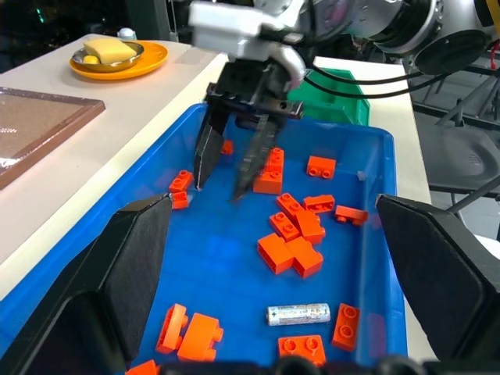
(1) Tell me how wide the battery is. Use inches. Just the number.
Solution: 0.5
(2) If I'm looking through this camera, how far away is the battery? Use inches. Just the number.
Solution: 8.9
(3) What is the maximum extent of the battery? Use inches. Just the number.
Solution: 1.8
